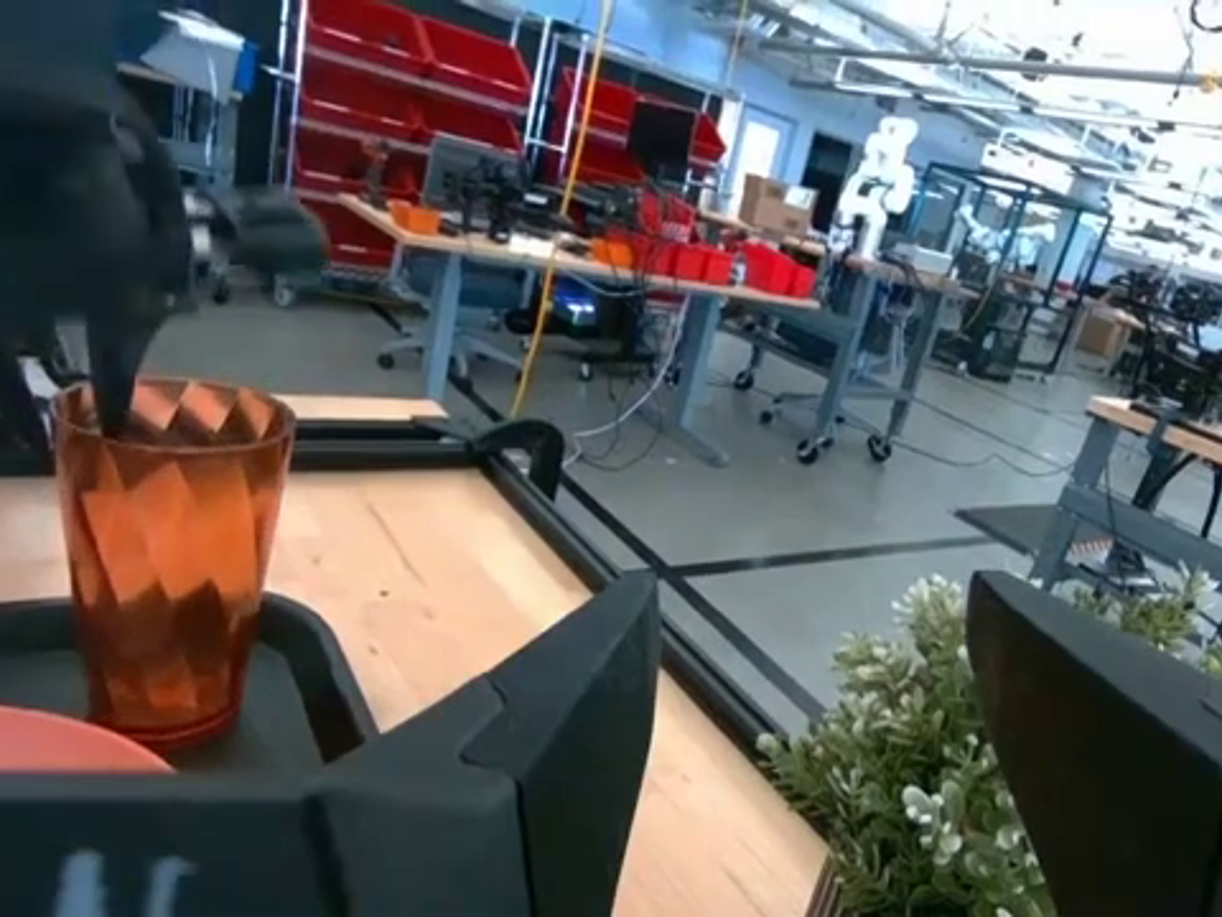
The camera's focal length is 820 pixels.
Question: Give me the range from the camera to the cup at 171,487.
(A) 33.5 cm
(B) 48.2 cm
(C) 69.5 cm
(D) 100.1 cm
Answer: A

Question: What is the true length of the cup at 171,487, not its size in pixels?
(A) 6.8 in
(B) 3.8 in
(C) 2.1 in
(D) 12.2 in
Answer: A

